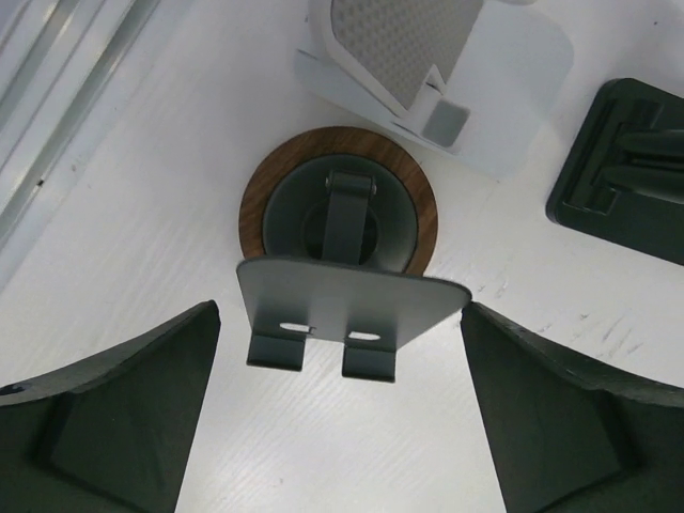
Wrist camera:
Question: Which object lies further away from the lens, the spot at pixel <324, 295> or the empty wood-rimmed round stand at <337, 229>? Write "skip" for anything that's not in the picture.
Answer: The empty wood-rimmed round stand at <337, 229>.

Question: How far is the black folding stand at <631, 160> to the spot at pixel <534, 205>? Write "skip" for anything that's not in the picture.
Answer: Around 4 centimeters.

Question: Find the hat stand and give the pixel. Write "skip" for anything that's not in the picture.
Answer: skip

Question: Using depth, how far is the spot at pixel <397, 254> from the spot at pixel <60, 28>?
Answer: Around 18 centimeters.

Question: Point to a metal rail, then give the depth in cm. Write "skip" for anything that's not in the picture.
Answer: <64, 96>, 19 centimeters

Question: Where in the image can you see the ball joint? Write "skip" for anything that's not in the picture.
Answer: skip

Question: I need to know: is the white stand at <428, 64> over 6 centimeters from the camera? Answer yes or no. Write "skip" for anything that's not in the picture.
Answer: Yes.

